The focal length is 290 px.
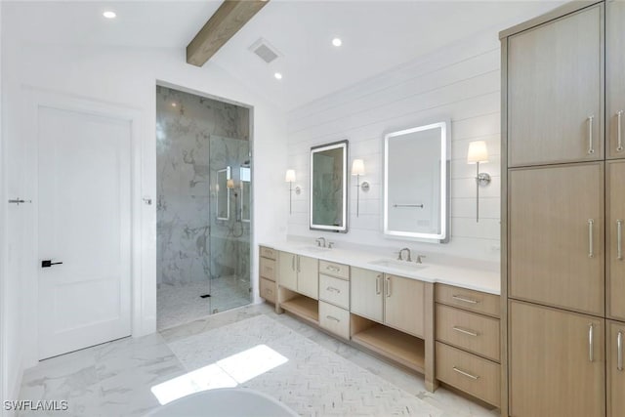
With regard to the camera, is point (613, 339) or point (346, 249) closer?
point (613, 339)

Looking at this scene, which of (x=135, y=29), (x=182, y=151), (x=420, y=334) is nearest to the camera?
(x=420, y=334)

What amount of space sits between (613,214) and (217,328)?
3548 mm

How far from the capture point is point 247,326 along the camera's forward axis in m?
3.46

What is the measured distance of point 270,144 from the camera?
14.3 feet

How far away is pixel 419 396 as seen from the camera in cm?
221

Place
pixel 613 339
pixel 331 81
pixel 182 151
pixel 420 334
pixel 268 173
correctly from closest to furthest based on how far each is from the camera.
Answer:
pixel 613 339, pixel 420 334, pixel 331 81, pixel 268 173, pixel 182 151

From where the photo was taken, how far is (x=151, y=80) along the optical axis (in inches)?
128

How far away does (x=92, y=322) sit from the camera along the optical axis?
296 centimetres

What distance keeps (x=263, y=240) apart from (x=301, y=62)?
2.43 m

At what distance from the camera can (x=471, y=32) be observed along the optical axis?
2.50 metres

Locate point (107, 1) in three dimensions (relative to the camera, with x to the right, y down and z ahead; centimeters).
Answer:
(-162, -164, 229)

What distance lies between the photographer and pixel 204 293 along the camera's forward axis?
4672 millimetres

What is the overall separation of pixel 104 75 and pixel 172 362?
2.90m

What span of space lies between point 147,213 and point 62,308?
3.80 ft

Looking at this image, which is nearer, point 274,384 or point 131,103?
point 274,384

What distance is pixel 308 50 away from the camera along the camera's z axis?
3236mm

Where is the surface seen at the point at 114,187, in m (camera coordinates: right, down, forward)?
(-2.09, -0.22, 3.07)

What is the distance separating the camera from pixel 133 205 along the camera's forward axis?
10.4 ft

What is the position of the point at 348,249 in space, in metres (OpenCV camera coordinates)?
(0.45, 0.52, 3.65)

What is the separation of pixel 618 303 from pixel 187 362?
122 inches

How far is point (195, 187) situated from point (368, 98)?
3.50 m

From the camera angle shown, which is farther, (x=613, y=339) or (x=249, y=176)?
(x=249, y=176)
